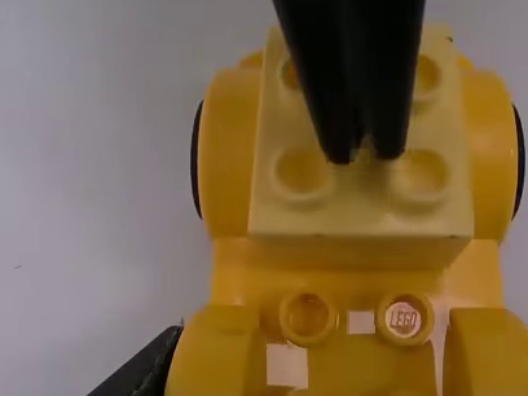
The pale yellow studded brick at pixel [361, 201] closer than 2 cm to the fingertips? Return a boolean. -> False
